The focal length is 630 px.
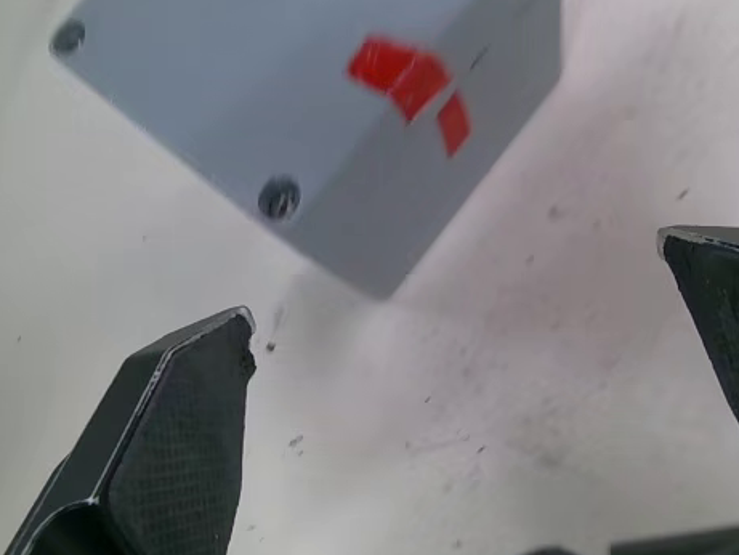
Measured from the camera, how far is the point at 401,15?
0.302 feet

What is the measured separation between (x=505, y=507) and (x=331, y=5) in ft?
0.317

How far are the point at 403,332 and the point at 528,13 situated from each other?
69 mm

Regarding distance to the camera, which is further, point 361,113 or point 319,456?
point 319,456

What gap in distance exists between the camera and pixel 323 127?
9.3 cm

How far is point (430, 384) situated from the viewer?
133 millimetres

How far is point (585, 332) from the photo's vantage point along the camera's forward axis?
0.128 m

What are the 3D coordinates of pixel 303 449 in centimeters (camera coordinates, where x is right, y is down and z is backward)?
(-1.4, 3.6, -13.4)

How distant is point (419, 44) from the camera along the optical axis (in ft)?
0.298

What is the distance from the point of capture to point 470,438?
12.8 cm

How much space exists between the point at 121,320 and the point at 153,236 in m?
0.021

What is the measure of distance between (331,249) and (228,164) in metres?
0.023

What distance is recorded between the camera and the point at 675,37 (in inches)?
5.50

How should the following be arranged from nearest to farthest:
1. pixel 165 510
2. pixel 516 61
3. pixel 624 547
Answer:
pixel 624 547 < pixel 165 510 < pixel 516 61

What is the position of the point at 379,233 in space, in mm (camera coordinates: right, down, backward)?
(2, -8, -116)

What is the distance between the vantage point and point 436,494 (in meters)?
0.127

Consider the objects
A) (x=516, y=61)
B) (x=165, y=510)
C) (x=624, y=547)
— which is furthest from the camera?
(x=516, y=61)

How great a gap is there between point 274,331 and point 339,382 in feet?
0.062

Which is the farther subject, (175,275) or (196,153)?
(175,275)

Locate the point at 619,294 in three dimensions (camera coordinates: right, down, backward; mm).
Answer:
(52, 4, -128)

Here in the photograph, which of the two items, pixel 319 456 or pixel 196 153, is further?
pixel 319 456

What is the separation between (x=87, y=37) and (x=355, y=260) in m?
0.060

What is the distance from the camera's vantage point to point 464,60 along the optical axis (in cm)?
10.1
